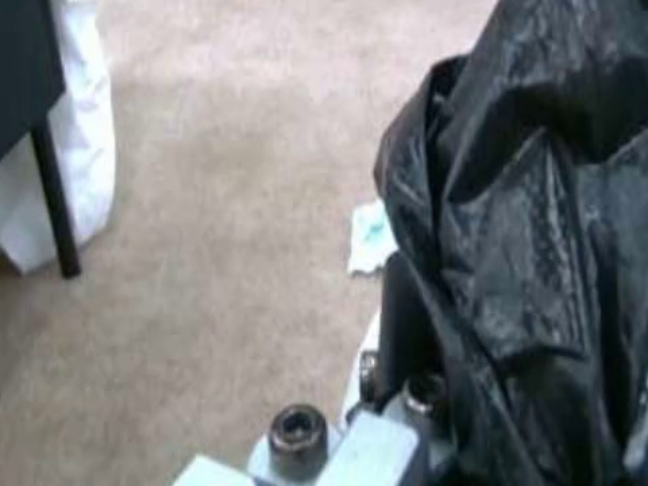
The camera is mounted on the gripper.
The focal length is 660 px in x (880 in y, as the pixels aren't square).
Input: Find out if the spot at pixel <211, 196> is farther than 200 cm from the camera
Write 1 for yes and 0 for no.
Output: 0
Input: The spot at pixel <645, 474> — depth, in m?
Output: Its depth is about 0.088 m.
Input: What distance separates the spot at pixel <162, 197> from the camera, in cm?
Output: 111.4 cm, roughly.
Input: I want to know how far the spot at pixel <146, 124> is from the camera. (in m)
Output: Roughly 1.299 m from the viewpoint.
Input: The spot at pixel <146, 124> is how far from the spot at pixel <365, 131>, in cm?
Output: Best guess: 41.3 cm.
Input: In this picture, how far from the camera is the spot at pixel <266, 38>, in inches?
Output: Maybe 63.3 in.
